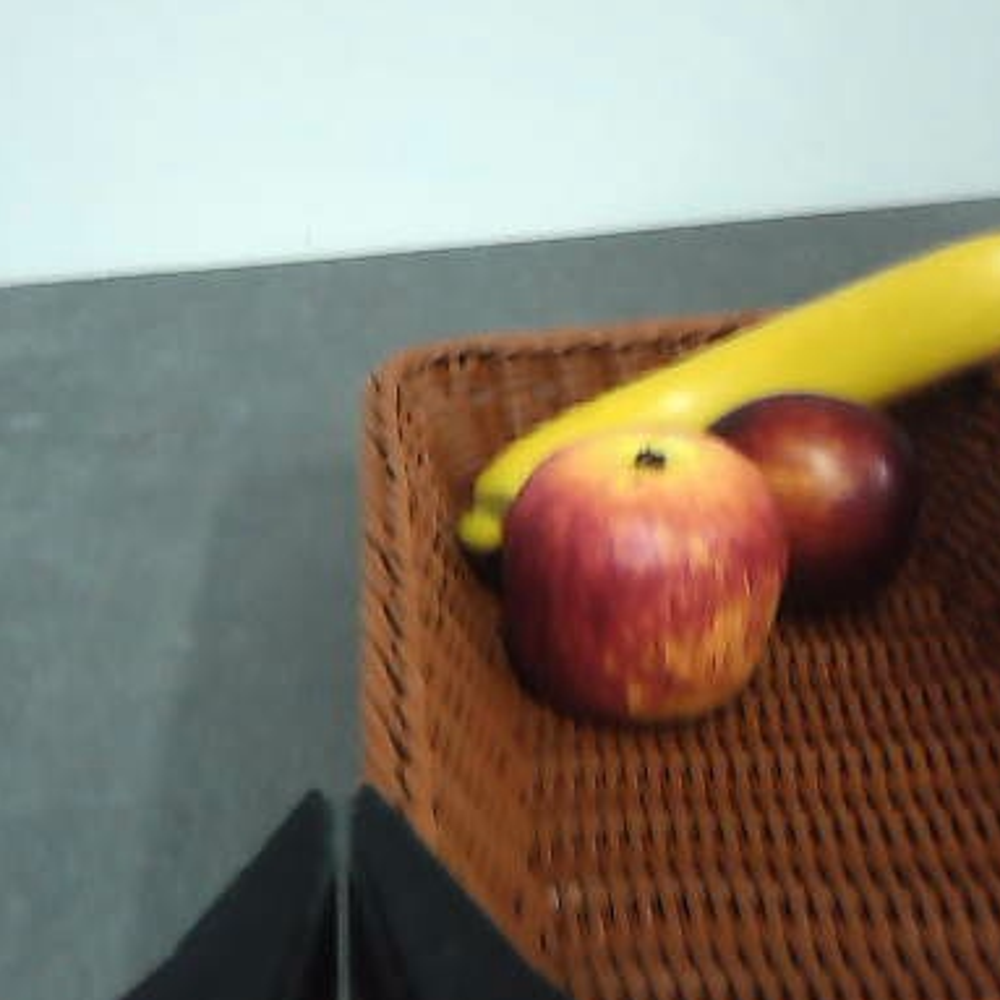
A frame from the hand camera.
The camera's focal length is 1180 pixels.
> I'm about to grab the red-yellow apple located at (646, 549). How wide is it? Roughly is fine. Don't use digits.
Seven centimetres.
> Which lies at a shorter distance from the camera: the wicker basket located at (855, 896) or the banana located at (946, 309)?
The wicker basket.
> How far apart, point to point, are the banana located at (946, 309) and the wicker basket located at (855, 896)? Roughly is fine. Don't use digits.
Seventeen centimetres.
